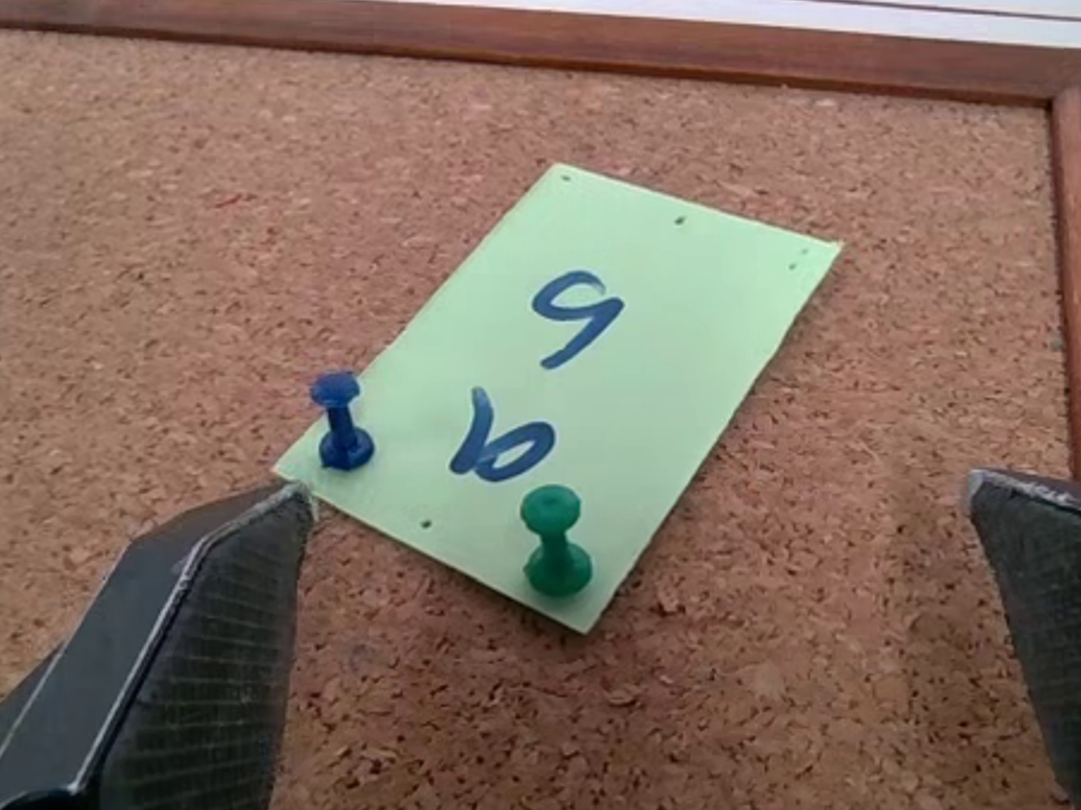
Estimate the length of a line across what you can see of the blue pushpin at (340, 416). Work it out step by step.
Actual span: about 1.4 cm
Edges: (334, 372), (349, 469)
Apparent span = sqrt((349 - 334)^2 + (469 - 372)^2) = 98 px
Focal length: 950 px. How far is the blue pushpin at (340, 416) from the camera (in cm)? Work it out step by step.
Distance from the camera = focal length * actual span / apparent span = 950 * 1.4 / 98 = 13.6 cm
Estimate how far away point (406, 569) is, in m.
0.122
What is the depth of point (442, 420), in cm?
13.6
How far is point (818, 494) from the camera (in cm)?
12.2
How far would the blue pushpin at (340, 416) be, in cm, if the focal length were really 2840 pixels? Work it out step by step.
Distance from the camera = focal length * actual span / apparent span = 2840 * 1.4 / 98 = 40.6 cm
